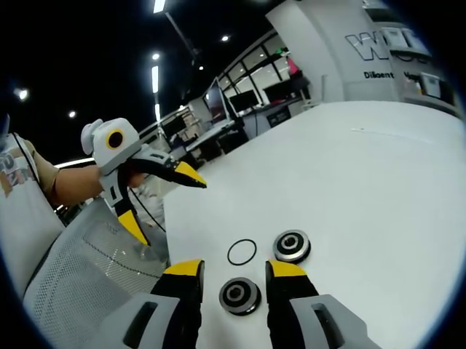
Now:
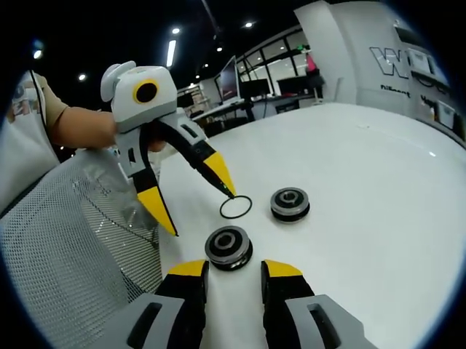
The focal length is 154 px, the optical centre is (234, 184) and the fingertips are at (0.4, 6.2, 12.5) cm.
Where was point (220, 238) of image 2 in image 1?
[231, 291]
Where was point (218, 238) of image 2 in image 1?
[229, 291]
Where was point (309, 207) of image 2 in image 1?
[310, 245]
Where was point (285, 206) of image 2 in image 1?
[287, 253]
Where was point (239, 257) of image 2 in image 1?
[249, 306]
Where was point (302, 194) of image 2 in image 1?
[302, 236]
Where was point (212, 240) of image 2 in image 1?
[224, 292]
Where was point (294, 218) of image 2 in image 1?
[296, 261]
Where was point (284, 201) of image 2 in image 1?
[285, 247]
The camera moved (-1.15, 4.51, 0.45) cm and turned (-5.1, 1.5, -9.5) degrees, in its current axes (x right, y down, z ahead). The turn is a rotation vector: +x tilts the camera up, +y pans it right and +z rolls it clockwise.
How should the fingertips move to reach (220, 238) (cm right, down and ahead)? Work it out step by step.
Same point in image 1: (231, 291)
Lens distortion: too large to triangulate
Depth by eye ≈ 13.5 cm
Right of the camera ≈ -1.3 cm
Down from the camera ≈ 5.0 cm
Offset = (right, down, depth) - fingertips = (-1.3, 5.0, 13.5) - (0.4, 6.2, 12.5) = (-1.7, -1.2, 1.0) cm
Would the fingertips close on that exact spot? maybe
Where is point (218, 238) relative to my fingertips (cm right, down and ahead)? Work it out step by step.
Same point in image 1: (229, 291)
Lens distortion: too large to triangulate
Depth by eye ≈ 13.5 cm
Right of the camera ≈ -1.5 cm
Down from the camera ≈ 5.0 cm
Offset = (right, down, depth) - fingertips = (-1.5, 5.0, 13.5) - (0.4, 6.2, 12.5) = (-1.9, -1.2, 1.0) cm
Would the fingertips close on that exact spot? maybe
